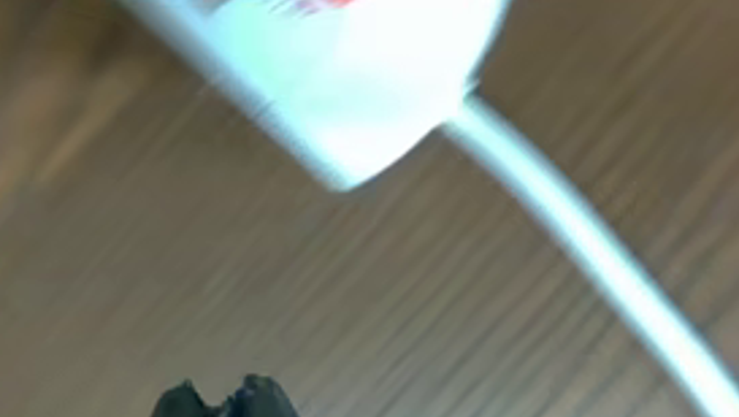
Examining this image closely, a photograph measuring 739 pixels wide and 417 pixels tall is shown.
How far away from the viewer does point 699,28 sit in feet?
0.757

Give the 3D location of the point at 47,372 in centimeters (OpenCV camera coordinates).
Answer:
(-8.8, 4.5, 23.1)

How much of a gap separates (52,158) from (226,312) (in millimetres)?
64

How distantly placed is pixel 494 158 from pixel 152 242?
0.297ft

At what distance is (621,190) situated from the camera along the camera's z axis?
9.06 inches

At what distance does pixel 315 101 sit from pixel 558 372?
3.52 inches

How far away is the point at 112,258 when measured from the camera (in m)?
0.231

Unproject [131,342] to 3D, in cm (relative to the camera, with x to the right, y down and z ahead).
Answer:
(-6.4, 3.6, 23.1)

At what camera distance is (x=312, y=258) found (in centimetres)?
23.1

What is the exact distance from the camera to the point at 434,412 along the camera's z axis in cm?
23.1

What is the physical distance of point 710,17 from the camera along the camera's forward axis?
0.231m

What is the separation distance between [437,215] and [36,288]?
0.109 m

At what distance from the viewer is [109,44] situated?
23.1 centimetres

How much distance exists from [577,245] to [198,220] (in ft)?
0.311

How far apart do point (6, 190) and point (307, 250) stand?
8.5cm

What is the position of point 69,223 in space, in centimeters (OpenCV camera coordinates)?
(-8.2, 0.4, 23.1)

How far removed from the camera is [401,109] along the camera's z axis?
0.206 m

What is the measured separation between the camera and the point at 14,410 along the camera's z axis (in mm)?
232
